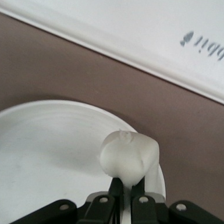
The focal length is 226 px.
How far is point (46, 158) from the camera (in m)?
0.21
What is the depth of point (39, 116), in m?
0.20
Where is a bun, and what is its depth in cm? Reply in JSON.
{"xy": [128, 153], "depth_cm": 14.7}
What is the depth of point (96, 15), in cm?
19.9
